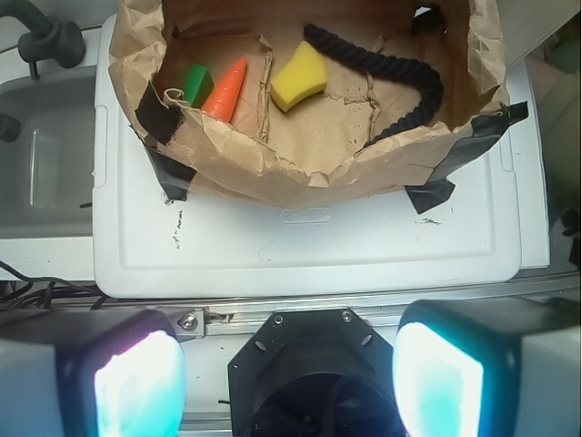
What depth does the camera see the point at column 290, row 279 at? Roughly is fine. 28 cm.
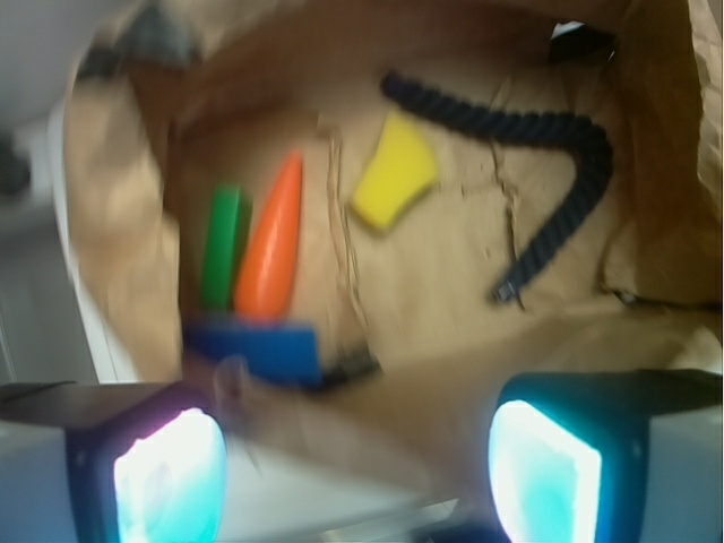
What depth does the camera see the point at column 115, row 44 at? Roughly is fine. 11 cm.
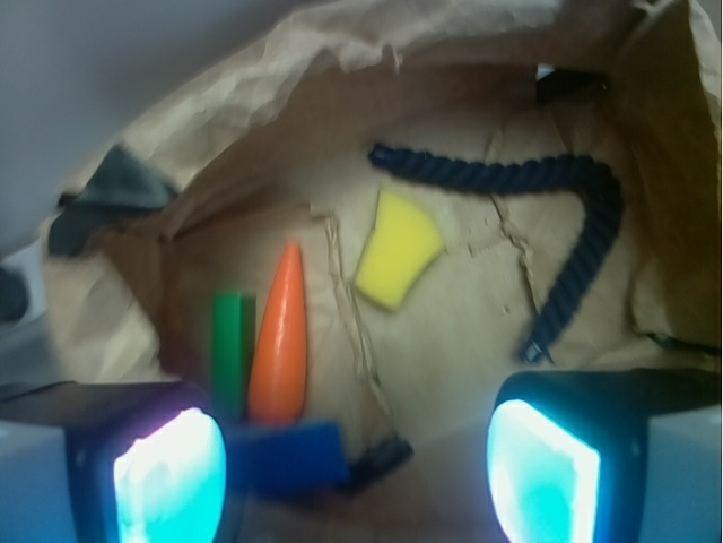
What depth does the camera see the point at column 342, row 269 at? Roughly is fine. 21 cm.
